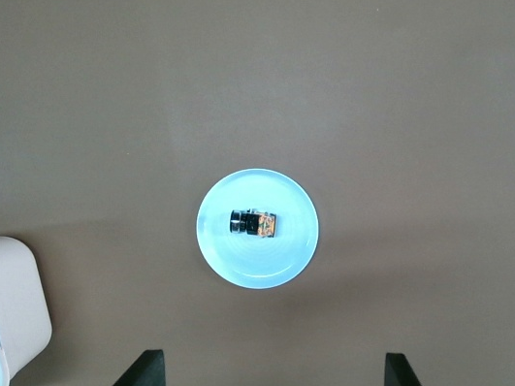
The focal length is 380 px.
**How far the fingers are from the light blue plate located at (252, 262) (inches)? No need to be exact. Format: JSON**
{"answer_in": 17}

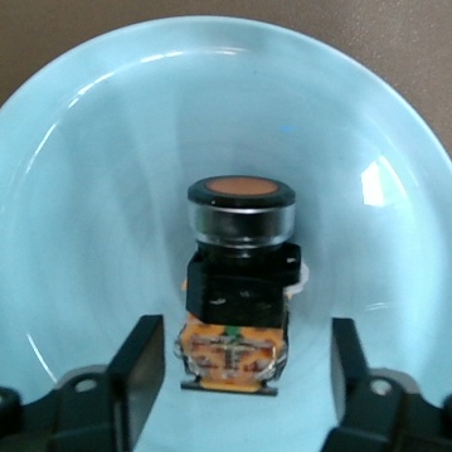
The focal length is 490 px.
**How far the fingers are from the light blue plate located at (71, 239) (inches)? No need to be exact. Format: JSON**
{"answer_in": 3}

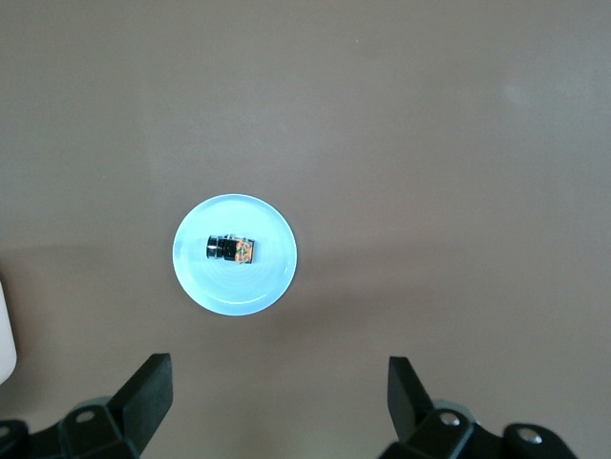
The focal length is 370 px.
**How far the fingers are from the light blue plate located at (227, 287) (inches)? No need to be exact. Format: JSON**
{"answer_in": 17}

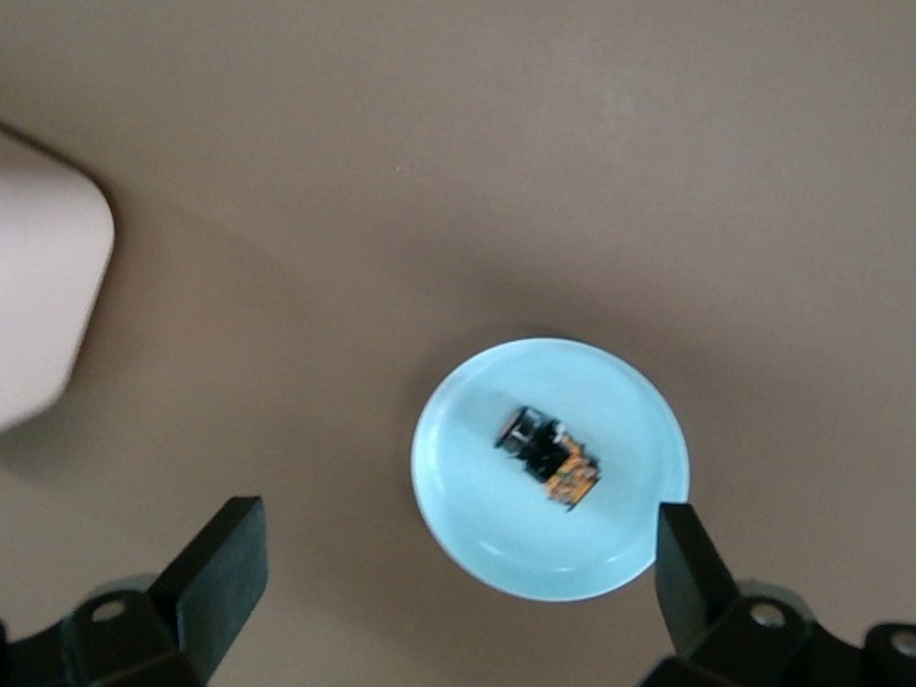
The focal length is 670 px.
**How far the fingers are from the light blue plate located at (539, 549) (inches)? No need to be exact. Format: JSON**
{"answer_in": 13}

